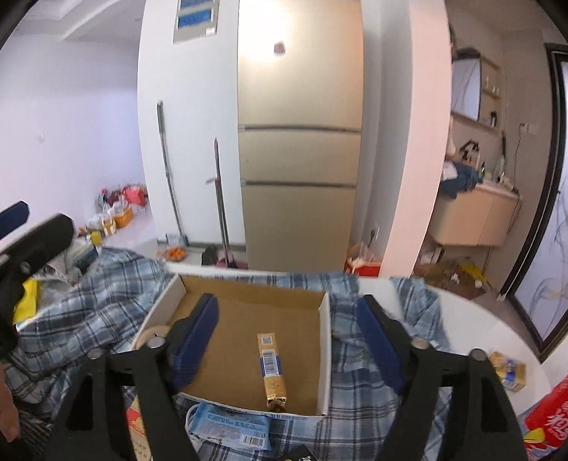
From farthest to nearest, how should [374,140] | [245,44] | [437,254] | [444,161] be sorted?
[437,254] → [374,140] → [444,161] → [245,44]

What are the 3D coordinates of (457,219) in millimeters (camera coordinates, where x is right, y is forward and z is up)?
(1010, 1046, 74)

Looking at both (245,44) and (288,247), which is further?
(288,247)

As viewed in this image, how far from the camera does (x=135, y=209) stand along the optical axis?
7.947ft

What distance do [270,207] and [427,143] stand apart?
2.741 ft

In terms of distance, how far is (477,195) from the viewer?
3.097 feet

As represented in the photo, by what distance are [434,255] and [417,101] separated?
1303 millimetres

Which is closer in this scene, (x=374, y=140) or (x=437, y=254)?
(x=374, y=140)

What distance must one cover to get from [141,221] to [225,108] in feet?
5.645

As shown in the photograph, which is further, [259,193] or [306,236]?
[306,236]

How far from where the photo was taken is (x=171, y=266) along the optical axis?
431 mm

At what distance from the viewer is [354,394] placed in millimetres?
212

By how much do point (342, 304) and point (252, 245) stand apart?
86.1 cm

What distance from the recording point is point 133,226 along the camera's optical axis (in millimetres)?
2144

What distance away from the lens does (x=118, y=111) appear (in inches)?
84.53

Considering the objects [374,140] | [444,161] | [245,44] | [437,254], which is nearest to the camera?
[245,44]

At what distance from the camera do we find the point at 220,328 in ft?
0.981

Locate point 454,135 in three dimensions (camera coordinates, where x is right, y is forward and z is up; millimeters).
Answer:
(1199, 1174, 684)

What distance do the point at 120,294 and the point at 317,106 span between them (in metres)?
0.893

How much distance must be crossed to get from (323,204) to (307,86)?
1.714 feet

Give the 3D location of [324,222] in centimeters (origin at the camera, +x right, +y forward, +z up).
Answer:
(18.8, 104.9, 3.9)

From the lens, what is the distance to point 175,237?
1764mm

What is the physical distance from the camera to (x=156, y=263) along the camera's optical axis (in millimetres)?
411
